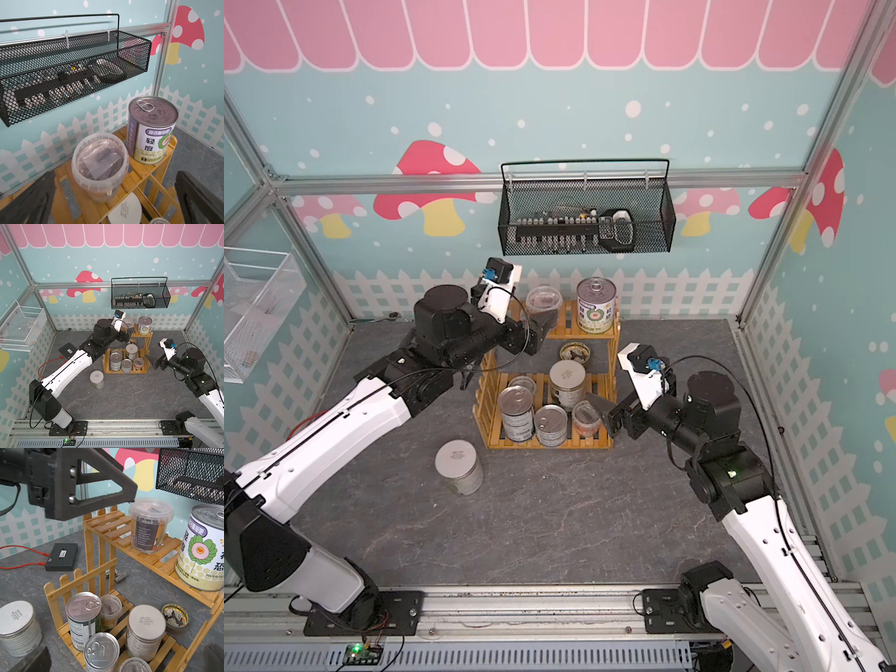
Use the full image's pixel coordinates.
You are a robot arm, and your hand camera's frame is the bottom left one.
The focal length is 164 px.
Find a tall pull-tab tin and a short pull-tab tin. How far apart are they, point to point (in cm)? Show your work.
Tall pull-tab tin: at (83, 616), depth: about 33.9 cm
Short pull-tab tin: at (102, 654), depth: about 34.6 cm
Offset in the image plane: about 8.6 cm
Depth offset = 34.6 - 33.9 = 0.7 cm
Total distance = sqrt(offset in the image plane^2 + depth offset^2) = sqrt(8.6^2 + 0.7^2) = 8.6 cm
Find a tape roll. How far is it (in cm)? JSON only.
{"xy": [177, 617], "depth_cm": 51.7}
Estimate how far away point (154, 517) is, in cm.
23.6
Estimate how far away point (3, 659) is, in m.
0.394
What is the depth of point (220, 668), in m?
0.079
